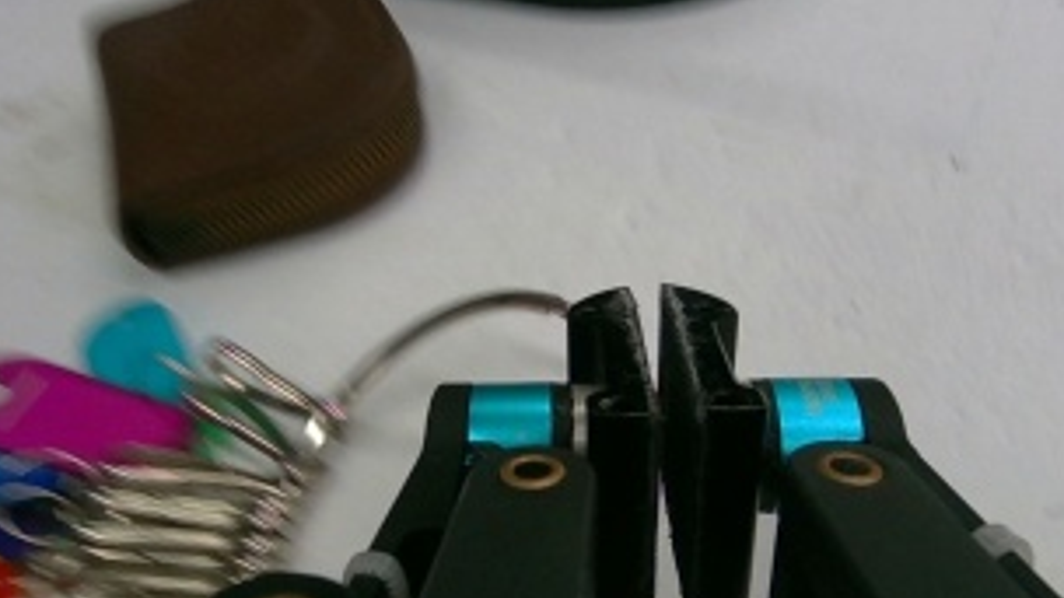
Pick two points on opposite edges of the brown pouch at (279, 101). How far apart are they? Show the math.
Physical span ≈ 7.9 cm
Endpoints: (112, 148), (412, 64)
Apparent span = √((412 − 112)² + (148 − 64)²) = 312 px
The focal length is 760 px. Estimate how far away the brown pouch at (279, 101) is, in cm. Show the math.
Depth = focal length × physical span / apparent span = 760 × 7.9 / 312 = 19.2 cm
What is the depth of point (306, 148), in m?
0.185
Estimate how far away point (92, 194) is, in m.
0.223
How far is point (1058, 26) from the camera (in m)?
0.225
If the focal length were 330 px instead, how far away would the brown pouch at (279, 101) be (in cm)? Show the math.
Depth = focal length × physical span / apparent span = 330 × 7.9 / 312 = 8.4 cm
